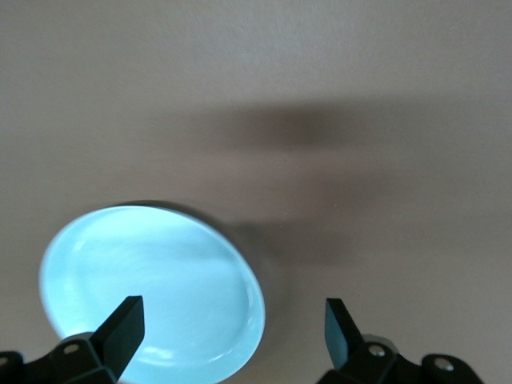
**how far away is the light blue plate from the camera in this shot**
10.7 inches

